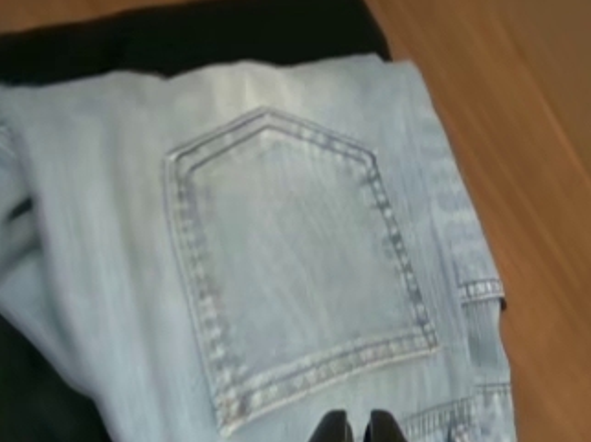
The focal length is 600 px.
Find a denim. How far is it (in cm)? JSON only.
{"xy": [223, 237], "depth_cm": 25.4}
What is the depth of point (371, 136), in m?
0.32
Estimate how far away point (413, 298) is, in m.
0.31
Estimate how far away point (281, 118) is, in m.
0.29
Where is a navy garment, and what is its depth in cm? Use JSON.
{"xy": [287, 26], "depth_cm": 36.3}
